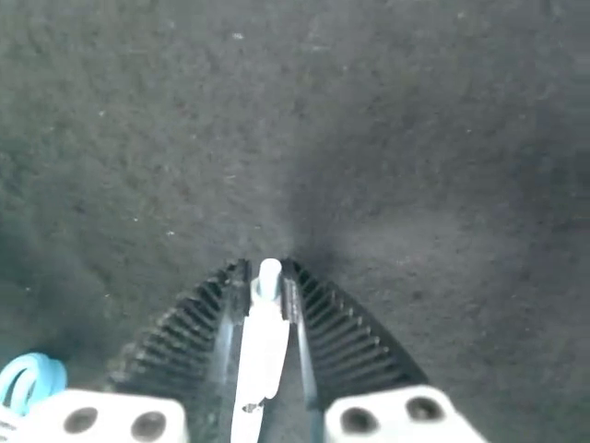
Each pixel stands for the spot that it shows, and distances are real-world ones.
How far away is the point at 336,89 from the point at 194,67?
41mm

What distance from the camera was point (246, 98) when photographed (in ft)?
0.405

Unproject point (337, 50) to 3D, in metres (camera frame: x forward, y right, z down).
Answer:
(0.117, 0.010, -0.048)

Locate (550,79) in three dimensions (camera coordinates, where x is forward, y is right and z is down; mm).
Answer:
(118, 70, -40)

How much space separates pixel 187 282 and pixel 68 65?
0.078 meters

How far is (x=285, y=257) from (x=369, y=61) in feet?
0.225

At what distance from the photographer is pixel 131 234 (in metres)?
0.144

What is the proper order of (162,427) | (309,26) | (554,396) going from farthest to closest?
1. (554,396)
2. (309,26)
3. (162,427)

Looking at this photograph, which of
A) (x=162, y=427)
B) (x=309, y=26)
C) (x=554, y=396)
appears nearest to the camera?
(x=162, y=427)

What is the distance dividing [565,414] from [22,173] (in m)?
0.223

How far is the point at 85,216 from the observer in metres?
0.142

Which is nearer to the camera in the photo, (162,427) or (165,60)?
(162,427)

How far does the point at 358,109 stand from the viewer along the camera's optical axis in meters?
0.123

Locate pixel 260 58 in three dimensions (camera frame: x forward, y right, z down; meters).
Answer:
(0.119, -0.012, -0.047)

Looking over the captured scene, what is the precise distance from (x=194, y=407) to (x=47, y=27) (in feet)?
0.365

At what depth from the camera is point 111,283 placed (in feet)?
0.501

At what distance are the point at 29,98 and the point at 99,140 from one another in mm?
23

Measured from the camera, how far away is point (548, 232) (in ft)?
0.447

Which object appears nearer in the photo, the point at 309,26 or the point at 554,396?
the point at 309,26

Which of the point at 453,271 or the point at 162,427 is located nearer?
the point at 162,427

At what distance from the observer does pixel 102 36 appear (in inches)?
4.67

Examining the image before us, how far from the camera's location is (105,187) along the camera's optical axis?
13.7cm

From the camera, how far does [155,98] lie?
0.125 metres
